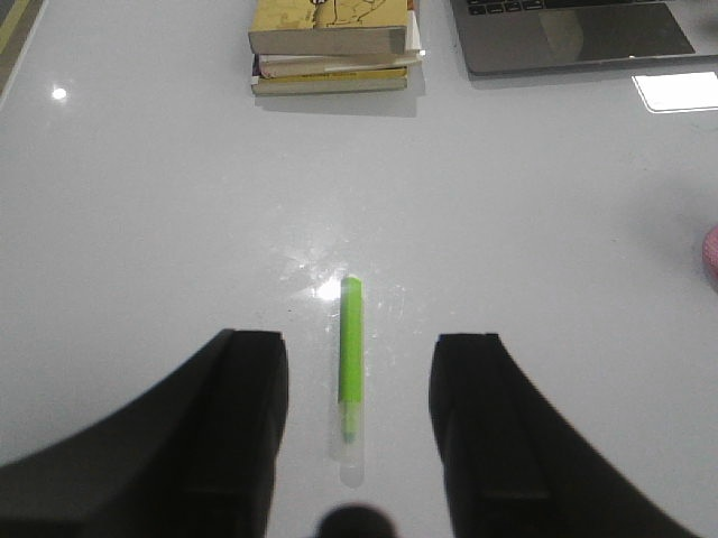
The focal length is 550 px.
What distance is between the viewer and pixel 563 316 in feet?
1.310

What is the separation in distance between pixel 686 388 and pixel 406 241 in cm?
21.6

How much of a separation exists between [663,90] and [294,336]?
1.367ft

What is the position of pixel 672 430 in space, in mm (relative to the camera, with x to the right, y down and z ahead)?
(198, 118, 351)

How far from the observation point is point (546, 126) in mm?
508

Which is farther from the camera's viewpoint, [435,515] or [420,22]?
[420,22]

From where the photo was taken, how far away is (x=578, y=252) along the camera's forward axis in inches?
16.89

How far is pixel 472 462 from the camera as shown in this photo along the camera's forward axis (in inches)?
3.09

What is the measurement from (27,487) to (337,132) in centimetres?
47.3

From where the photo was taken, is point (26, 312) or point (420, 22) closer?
point (26, 312)

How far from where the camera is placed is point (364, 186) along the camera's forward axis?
47.8cm

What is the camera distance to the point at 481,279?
1.377 ft

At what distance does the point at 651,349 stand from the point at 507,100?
264mm

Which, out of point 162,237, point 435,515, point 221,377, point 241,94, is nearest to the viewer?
point 221,377

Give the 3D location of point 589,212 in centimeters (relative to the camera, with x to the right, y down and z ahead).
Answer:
(18.7, -2.6, 45.0)

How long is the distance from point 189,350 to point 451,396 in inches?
13.29

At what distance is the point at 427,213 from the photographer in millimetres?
458

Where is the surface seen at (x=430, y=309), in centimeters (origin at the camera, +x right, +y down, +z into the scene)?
(5.2, 4.9, 40.7)

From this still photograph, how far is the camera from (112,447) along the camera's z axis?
7.3 cm

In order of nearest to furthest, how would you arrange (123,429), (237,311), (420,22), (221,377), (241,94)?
(123,429)
(221,377)
(237,311)
(241,94)
(420,22)

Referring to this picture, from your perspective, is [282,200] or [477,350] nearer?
[477,350]

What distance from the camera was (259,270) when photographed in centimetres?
43.4

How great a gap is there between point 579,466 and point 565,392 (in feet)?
1.039
